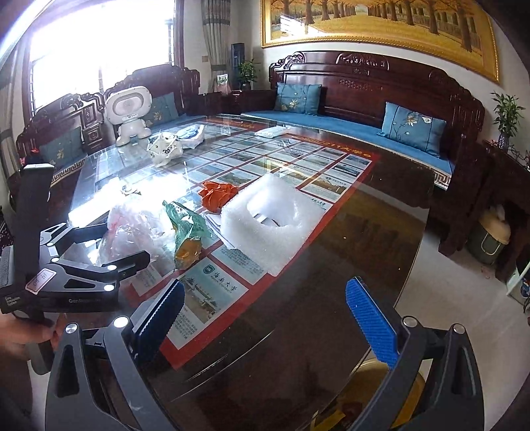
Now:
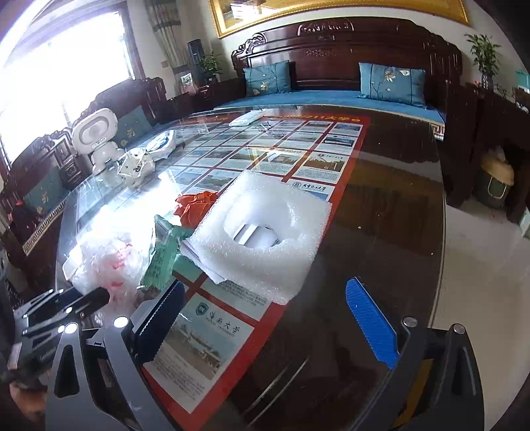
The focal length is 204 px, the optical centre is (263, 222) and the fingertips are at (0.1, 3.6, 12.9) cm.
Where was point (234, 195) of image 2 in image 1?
[258, 187]
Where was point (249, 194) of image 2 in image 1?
[268, 190]
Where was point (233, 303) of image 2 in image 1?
[235, 269]
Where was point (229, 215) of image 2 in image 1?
[251, 200]
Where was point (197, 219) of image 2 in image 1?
[216, 203]
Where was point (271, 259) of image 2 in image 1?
[276, 233]
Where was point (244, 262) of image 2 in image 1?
[257, 230]
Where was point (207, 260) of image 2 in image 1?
[227, 228]
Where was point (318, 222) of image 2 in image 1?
[313, 220]
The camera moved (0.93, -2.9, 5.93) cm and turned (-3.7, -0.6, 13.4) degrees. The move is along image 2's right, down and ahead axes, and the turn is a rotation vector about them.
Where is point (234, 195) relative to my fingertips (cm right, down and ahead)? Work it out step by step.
Match in image 1: (258, 187)
Lens distortion: small
Without the rotation = (258, 187) rotated by (3.7, 0.6, -13.4) degrees = (250, 175)
Disparity in y = 175 - 195 = -20 px
Pixels from centre = 175 - 222 = -47 px
Depth = (focal length * move down - pixels from centre * move ahead) / disparity = (204 * (-2.9) - (-47) * 5.93) / (-20) = (-591.6 - (-278.71)) / (-20) = -312.89 / (-20) = 15.6 cm
Right of the camera = (x - centre x) * depth / focal length = (234 - 263) * 15.6 / 204 = -2.2 cm
Down from the camera = (y - centre y) * depth / focal length = (195 - 222) * 15.6 / 204 = -2.1 cm
Offset = (right, down, depth) - fingertips = (-2.2, -2.1, 15.6) - (0.1, 3.6, 12.9) = (-2.3, -5.7, 2.7) cm
Between the fingers? no
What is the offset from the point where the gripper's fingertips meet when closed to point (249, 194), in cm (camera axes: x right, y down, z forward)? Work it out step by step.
Match in image 1: (268, 190)
Lens distortion: too large to triangulate
Depth ~ 16.3 cm
Right of the camera = (x - centre x) * depth / focal length = (249 - 263) * 16.3 / 204 = -1.1 cm
Down from the camera = (y - centre y) * depth / focal length = (194 - 222) * 16.3 / 204 = -2.2 cm
Offset = (right, down, depth) - fingertips = (-1.1, -2.2, 16.3) - (0.1, 3.6, 12.9) = (-1.2, -5.8, 3.4) cm
Between the fingers? no
